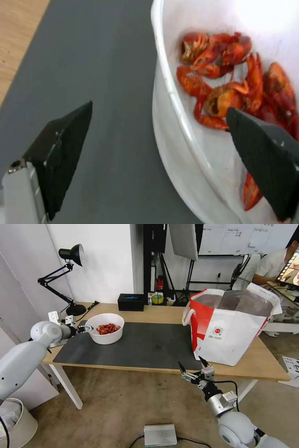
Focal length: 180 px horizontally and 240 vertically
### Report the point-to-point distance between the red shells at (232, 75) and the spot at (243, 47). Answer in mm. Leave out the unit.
28

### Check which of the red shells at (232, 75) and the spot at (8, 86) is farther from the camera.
red shells at (232, 75)

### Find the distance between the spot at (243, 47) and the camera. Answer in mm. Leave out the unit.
215

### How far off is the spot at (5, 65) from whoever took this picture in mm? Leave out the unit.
182

